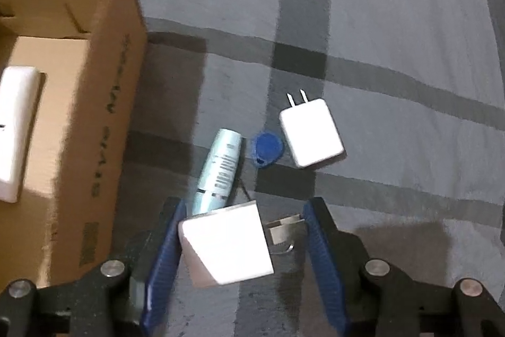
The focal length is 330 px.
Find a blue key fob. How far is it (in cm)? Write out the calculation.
Location: (267, 148)
Edges: (251, 155), (282, 141)
Apparent span = √((282 - 251)² + (155 - 141)²) = 34 px
Actual span ≈ 3.0 cm
Distance from the camera = focal length · actual span / apparent span = 330 · 3.0 / 34 = 29.1 cm
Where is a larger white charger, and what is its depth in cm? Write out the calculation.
Location: (311, 132)
Edges: (300, 103), (322, 165)
Apparent span = √((322 - 300)² + (165 - 103)²) = 66 px
Actual span ≈ 5.6 cm
Distance from the camera = focal length · actual span / apparent span = 330 · 5.6 / 66 = 28.0 cm
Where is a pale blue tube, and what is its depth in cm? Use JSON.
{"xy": [217, 170], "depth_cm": 26.3}
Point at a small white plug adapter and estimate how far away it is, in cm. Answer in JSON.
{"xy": [226, 244], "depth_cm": 10.4}
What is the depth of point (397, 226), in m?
0.274
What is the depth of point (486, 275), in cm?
25.2
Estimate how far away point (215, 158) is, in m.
0.267
